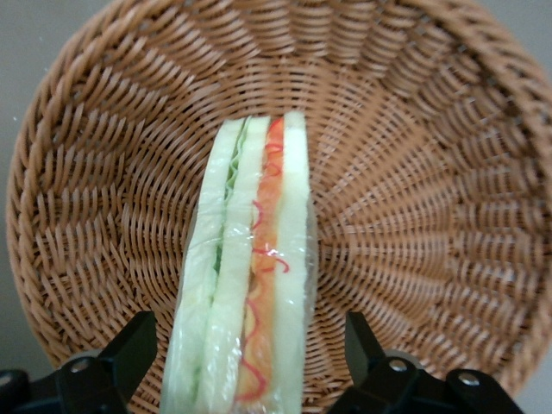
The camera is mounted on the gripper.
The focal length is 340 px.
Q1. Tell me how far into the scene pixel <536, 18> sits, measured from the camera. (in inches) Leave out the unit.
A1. 7.7

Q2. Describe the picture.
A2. A plastic-wrapped sandwich with green and orange-red filling lies in a round brown wicker basket, with two black gripper fingers at the bottom edge.

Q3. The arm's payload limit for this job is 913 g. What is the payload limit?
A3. The payload limit is 913 g.

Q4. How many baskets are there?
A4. There is one basket.

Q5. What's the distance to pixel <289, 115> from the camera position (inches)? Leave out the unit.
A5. 6.9

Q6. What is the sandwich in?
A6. The round wicker basket.

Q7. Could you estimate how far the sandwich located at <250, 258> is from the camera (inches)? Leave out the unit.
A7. 5.2

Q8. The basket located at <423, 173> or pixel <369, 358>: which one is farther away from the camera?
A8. basket located at <423, 173>

